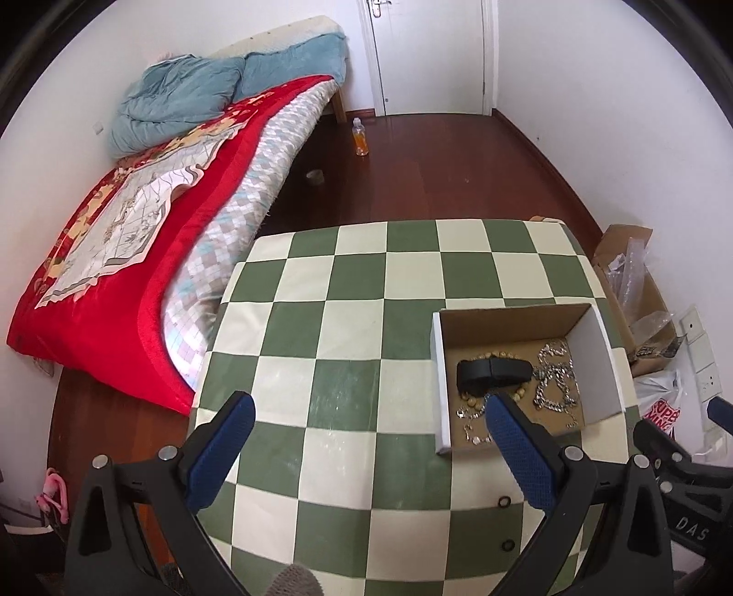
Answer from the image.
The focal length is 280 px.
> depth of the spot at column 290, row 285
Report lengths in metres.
Close to 0.387 metres.
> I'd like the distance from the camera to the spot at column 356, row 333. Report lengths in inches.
The camera is 13.1 inches from the spot at column 356, row 333.
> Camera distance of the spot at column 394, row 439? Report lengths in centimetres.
The depth is 26.1 centimetres.
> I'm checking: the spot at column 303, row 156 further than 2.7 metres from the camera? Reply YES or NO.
NO
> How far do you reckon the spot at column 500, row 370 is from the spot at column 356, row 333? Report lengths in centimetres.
Looks like 17.0 centimetres.
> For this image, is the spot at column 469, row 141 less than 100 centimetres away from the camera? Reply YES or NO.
NO
